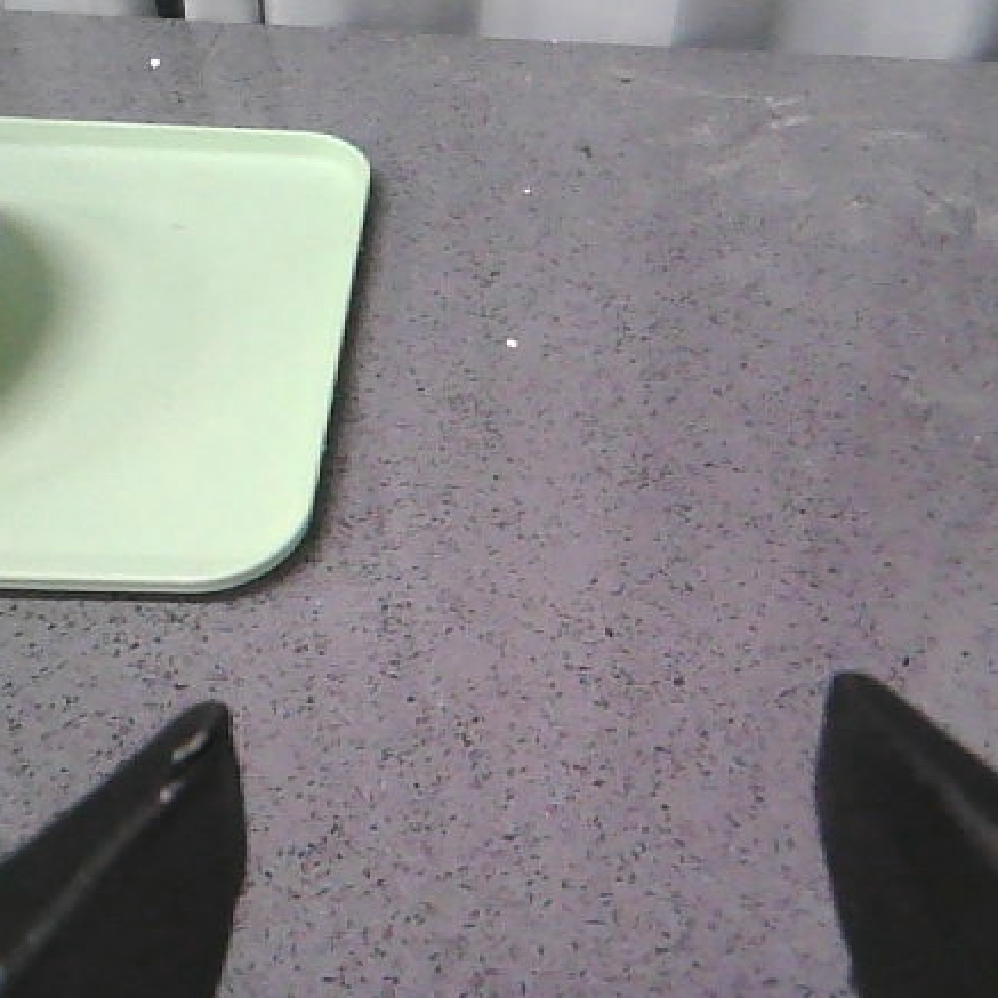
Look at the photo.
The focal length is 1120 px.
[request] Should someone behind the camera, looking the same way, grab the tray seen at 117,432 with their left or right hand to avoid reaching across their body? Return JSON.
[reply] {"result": "left"}
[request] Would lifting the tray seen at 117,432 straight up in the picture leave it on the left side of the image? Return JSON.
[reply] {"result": "yes"}
